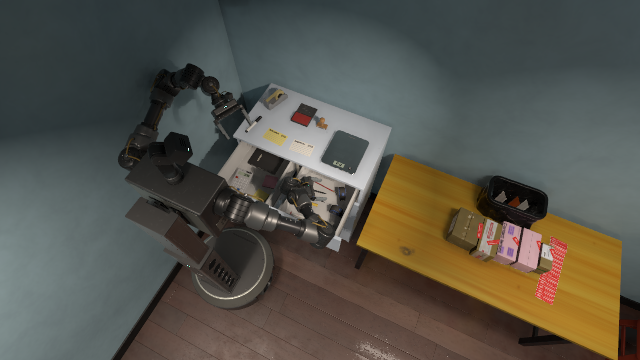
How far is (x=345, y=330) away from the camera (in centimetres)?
229.9

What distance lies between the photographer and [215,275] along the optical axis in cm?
180.6

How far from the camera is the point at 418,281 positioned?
96.95 inches

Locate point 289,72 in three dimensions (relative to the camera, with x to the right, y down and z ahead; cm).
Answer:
(-17.8, -62.6, 195.2)

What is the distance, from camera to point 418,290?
2434 millimetres

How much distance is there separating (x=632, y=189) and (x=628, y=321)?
1213mm

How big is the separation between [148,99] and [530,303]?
83.12 inches

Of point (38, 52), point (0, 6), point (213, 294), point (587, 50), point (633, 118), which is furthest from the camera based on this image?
point (213, 294)

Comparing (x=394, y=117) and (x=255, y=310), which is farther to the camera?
(x=255, y=310)

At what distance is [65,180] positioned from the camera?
1324mm

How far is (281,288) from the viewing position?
2424mm

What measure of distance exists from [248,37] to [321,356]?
2037 mm

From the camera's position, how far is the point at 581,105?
1349 millimetres

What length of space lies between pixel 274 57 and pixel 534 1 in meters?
1.254

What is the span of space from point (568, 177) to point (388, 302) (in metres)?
1.365

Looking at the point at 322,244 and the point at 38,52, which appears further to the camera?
the point at 322,244

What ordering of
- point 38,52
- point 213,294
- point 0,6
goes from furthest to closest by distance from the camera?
point 213,294 → point 38,52 → point 0,6

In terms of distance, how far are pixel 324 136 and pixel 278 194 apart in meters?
0.420

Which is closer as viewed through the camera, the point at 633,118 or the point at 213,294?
the point at 633,118

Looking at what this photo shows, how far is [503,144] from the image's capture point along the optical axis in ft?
5.550

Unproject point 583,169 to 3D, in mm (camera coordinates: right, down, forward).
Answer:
(1261, -50, 1602)

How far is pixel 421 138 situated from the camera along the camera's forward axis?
1.921 meters

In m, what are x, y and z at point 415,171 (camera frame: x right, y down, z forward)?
(0.581, -0.052, 2.037)
